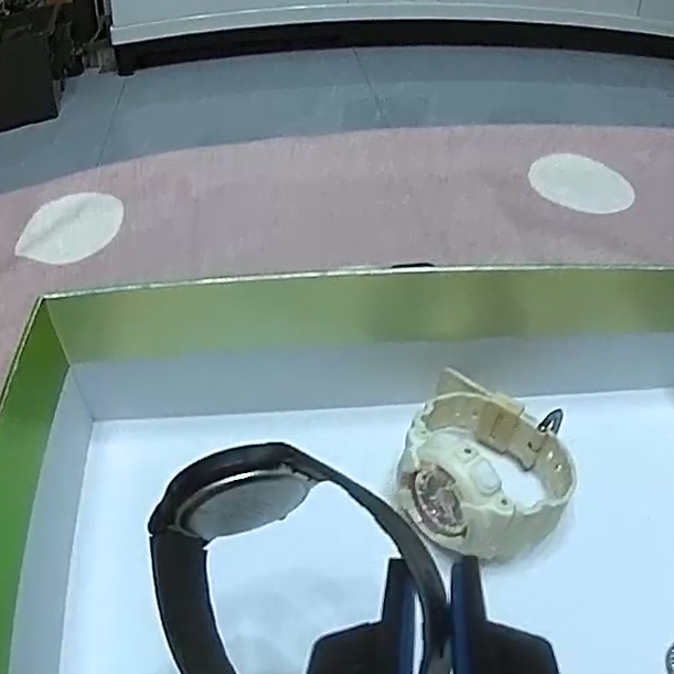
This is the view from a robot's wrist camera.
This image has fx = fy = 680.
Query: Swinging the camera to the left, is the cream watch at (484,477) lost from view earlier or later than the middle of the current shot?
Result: Earlier.
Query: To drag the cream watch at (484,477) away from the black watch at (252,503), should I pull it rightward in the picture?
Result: Yes.
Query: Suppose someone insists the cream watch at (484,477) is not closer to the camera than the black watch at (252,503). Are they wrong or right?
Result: Right.
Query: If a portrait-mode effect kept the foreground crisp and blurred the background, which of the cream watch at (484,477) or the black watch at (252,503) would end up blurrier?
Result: The cream watch.
